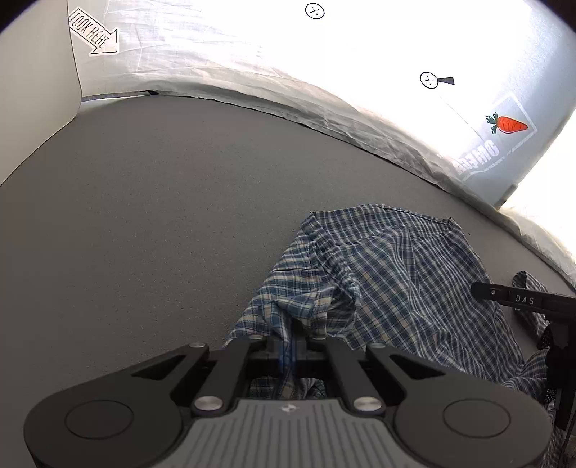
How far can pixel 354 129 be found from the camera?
0.381 meters

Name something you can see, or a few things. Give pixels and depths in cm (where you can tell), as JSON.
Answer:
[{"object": "plaid shirt", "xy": [389, 274]}, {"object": "white printed backdrop sheet", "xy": [251, 47], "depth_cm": 32.3}]

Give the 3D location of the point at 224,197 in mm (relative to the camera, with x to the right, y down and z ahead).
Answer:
(-65, -67, 267)

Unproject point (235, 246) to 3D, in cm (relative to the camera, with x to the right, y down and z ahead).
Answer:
(-4.6, -1.4, 23.6)

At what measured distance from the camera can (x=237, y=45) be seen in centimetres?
32.2

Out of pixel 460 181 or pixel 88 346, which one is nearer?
pixel 88 346

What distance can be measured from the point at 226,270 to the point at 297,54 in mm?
340

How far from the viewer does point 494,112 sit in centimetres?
25.8

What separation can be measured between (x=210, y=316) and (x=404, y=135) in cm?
38.1

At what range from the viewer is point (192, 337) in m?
0.185

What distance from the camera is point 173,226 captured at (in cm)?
23.6

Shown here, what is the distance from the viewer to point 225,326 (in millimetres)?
196

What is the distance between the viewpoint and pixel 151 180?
0.264 m

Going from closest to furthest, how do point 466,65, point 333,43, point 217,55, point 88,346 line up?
point 88,346, point 466,65, point 333,43, point 217,55

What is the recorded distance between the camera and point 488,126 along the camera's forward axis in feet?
0.917

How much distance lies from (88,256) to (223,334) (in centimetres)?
14.8

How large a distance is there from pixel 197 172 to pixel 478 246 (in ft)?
1.278

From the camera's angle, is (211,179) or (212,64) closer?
(211,179)
